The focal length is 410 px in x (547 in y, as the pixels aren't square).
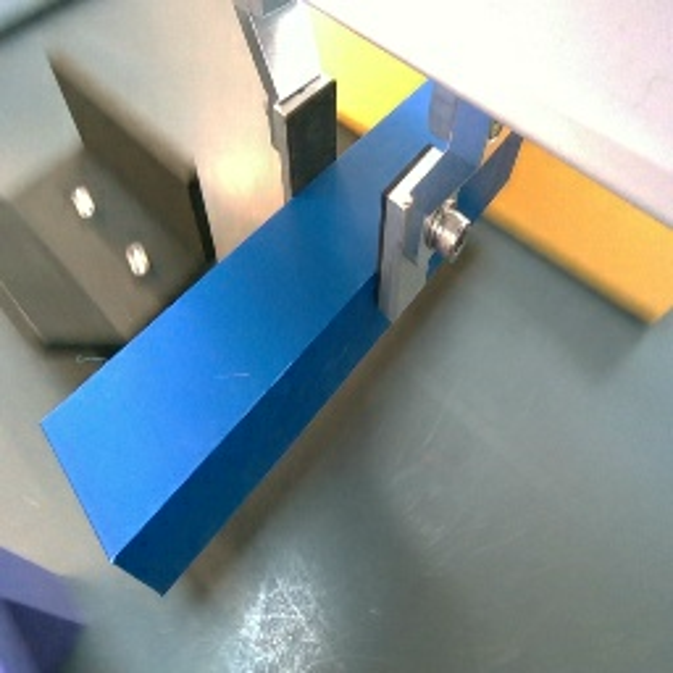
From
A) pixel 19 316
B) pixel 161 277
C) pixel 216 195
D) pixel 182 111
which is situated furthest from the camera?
pixel 182 111

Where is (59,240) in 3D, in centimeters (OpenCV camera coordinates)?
(-14.8, -4.0, 22.4)

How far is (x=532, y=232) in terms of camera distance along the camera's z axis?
22.6cm

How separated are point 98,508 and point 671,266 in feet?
0.782

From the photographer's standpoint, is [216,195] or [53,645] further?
[216,195]

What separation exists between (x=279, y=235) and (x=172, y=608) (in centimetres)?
11.2

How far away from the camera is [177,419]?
104 millimetres

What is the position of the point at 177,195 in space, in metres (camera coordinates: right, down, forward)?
(-0.073, -0.051, 0.198)

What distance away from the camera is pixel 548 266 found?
0.226 m

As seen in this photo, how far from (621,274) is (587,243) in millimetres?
20

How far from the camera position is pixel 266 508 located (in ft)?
0.556

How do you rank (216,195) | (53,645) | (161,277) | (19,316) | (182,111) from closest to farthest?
(53,645) < (19,316) < (161,277) < (216,195) < (182,111)

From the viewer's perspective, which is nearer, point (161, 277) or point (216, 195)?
point (161, 277)

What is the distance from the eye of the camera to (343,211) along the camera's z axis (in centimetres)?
13.9

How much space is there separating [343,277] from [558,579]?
0.125 m

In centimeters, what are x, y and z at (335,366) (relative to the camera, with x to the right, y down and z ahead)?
(0.2, 0.7, 13.2)

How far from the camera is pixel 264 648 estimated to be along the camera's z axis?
0.148 m

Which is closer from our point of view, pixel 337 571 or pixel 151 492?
pixel 151 492

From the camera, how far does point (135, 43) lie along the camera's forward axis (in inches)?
12.68

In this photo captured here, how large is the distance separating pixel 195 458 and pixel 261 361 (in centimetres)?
2.5

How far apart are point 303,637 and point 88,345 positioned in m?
0.128

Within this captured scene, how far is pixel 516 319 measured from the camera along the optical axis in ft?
0.693

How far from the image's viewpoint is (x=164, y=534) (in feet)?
0.329
